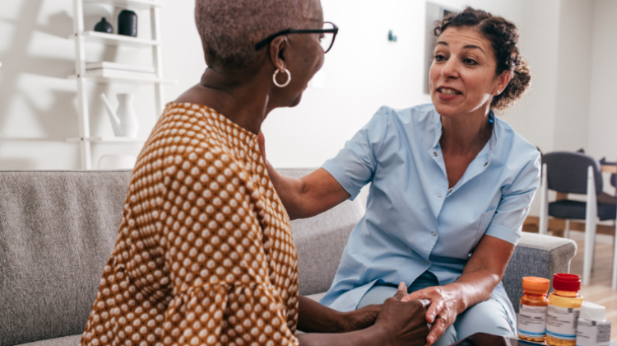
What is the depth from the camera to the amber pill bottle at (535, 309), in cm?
95.5
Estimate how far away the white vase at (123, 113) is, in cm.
226.4
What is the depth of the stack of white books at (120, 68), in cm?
218.8
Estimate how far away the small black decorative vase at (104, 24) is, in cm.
224.2
